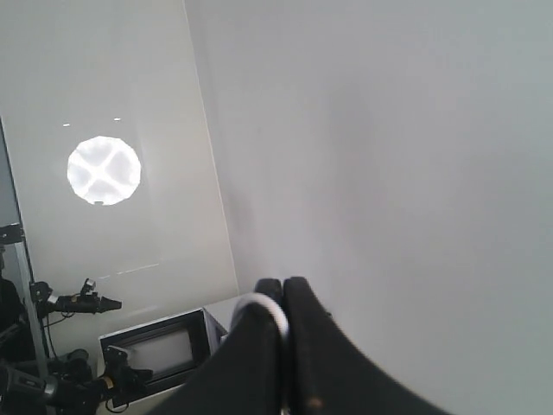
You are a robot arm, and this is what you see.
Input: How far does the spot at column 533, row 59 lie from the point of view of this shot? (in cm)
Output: The depth is 54.5 cm.
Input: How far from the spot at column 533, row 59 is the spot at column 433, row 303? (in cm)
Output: roughly 47.7 cm
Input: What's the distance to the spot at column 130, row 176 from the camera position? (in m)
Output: Approximately 2.004 m.
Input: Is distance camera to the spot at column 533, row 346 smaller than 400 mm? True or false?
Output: false
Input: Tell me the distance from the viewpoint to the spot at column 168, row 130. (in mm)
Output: Somewhere near 2028 mm.
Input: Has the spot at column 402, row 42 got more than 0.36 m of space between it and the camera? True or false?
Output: true
